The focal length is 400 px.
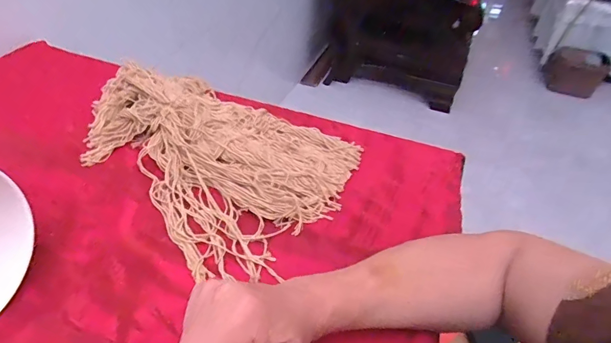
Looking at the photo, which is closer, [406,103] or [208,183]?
[208,183]

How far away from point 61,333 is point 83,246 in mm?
95

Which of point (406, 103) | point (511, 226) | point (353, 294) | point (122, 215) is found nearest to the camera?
point (353, 294)

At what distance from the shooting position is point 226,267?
1.307 ft

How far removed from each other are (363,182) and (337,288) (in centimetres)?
20.0

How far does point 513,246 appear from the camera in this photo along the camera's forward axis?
0.348 meters

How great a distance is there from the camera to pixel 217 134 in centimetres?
52.4

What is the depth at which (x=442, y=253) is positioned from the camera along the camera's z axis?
35.4 cm

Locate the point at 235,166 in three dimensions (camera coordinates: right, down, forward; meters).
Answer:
(-0.085, -0.007, 0.485)

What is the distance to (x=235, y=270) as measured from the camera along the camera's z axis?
396mm

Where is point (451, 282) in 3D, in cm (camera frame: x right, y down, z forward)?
(12.1, 9.2, 33.0)

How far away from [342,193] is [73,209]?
306 mm

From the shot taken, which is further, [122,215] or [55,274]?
[122,215]

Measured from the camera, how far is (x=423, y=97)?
2.374m

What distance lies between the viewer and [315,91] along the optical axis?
7.792 feet

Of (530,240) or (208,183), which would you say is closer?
(530,240)

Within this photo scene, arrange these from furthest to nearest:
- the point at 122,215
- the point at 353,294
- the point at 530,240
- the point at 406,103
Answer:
the point at 406,103 > the point at 122,215 > the point at 530,240 > the point at 353,294

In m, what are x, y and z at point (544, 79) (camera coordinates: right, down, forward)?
(1.243, -0.479, 2.065)

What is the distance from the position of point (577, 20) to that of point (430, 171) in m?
2.352

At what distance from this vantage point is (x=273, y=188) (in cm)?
45.5

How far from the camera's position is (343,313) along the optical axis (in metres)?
0.307

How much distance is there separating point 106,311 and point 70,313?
3.1 centimetres

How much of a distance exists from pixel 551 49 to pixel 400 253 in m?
2.295
